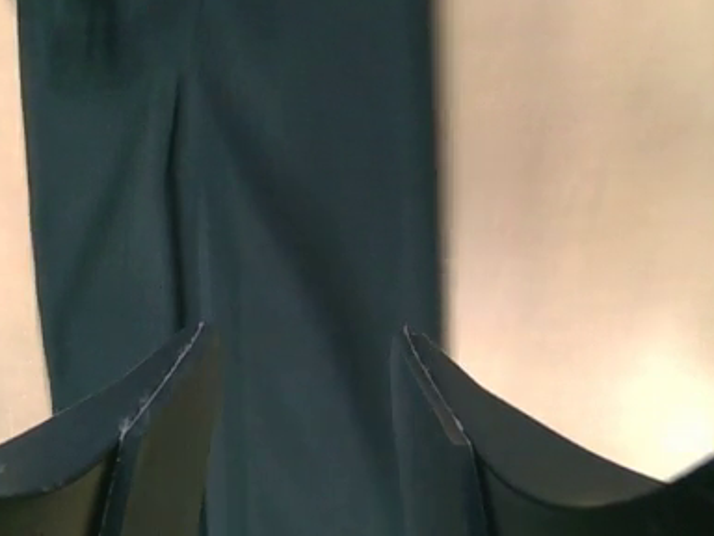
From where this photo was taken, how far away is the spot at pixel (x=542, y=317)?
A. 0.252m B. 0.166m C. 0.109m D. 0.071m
A
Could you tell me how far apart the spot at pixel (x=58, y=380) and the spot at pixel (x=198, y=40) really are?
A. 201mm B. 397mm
A
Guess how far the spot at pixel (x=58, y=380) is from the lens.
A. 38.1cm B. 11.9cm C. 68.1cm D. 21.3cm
A
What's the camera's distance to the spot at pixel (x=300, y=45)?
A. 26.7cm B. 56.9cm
A
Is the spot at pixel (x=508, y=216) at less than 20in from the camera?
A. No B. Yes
B
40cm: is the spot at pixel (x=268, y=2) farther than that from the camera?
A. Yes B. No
B
